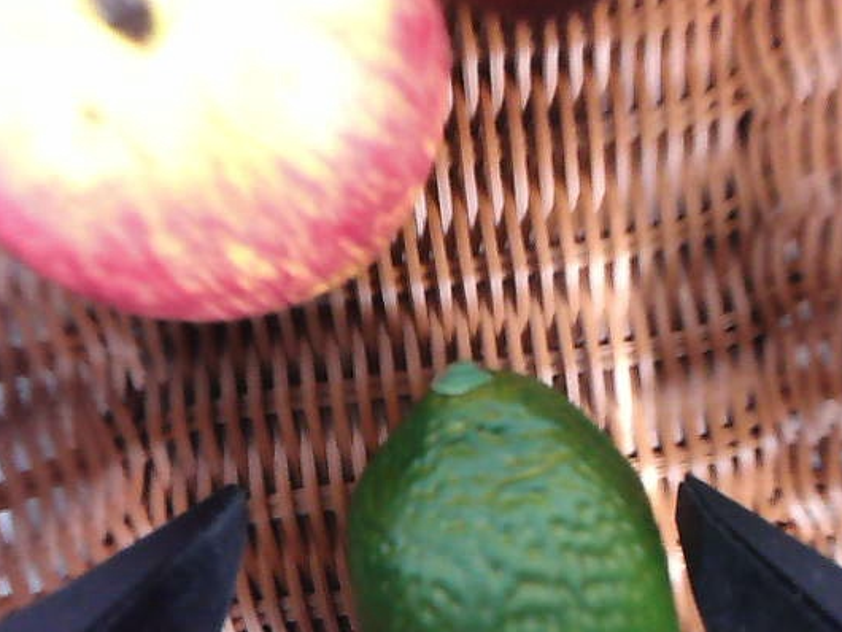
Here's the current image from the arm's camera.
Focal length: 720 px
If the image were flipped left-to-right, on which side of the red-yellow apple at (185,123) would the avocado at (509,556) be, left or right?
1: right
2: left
2
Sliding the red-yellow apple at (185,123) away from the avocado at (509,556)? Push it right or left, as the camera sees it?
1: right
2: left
2
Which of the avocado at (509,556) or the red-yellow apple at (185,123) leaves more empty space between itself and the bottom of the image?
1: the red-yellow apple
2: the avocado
1
